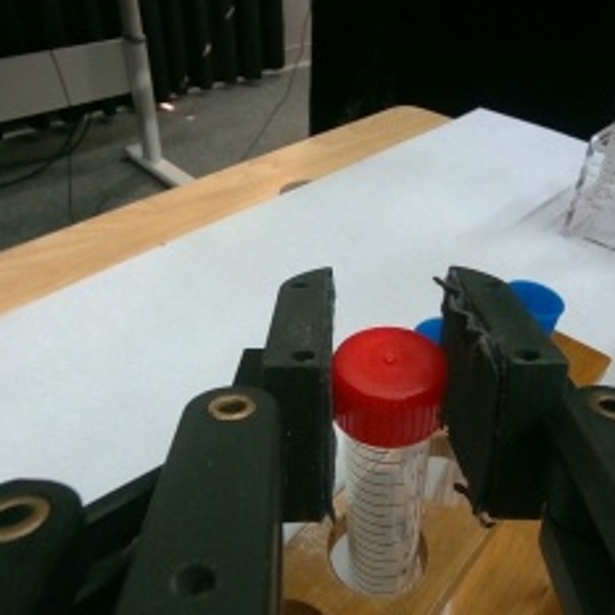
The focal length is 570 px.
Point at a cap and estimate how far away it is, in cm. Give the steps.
Pixel: (386, 360)
Endpoints: (389, 328), (389, 447)
Span in the image = 447 − 328 = 119 px
Real span ≈ 1.9 cm
Depth = focal length × real span / span in the image = 570 × 1.9 / 119 = 9.1 cm
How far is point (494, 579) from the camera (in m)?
0.20
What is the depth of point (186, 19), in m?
2.16
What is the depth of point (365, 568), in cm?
10.1
